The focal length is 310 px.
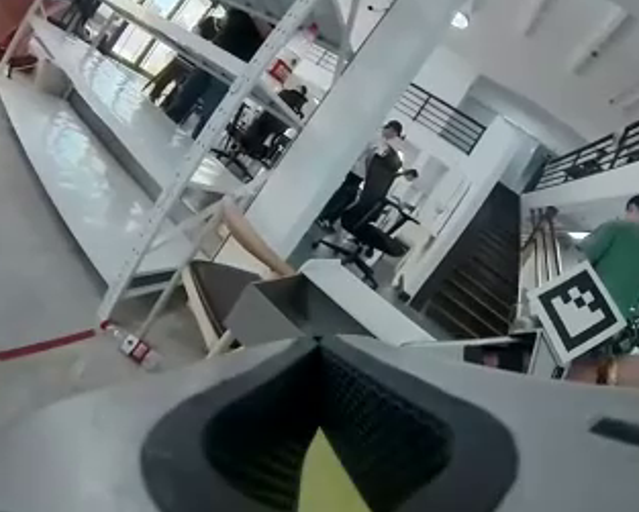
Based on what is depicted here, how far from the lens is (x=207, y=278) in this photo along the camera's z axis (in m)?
0.971

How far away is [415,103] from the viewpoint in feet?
22.077

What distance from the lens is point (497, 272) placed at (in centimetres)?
407.6

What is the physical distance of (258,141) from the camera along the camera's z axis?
10.123 feet

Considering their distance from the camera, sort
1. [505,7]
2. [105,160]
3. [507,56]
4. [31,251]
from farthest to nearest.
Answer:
[507,56]
[505,7]
[105,160]
[31,251]

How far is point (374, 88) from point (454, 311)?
2933 millimetres

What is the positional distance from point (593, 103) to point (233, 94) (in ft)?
28.176

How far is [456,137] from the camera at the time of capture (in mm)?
6761

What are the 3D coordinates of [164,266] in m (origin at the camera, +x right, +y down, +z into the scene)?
(-0.675, 0.063, 1.285)

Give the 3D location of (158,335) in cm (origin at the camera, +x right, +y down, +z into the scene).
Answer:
(-63.7, 33.9, 117.5)

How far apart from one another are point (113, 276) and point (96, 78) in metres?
1.067

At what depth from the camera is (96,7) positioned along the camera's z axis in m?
3.454

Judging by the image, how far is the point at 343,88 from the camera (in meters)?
1.161

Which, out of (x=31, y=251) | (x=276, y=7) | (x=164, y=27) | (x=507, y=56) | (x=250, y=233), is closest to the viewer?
(x=250, y=233)

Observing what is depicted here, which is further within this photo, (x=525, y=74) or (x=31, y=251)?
(x=525, y=74)

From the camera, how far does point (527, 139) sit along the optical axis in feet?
21.730

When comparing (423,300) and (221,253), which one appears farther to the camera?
(423,300)

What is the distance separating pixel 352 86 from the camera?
3.778 ft

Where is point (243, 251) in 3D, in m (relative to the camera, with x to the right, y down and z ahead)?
(-0.334, -0.013, 1.360)

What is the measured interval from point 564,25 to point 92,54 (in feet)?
24.817

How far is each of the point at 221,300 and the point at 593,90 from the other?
8.885 meters

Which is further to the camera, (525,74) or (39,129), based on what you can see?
(525,74)

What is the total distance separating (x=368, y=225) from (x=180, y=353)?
69.97 inches
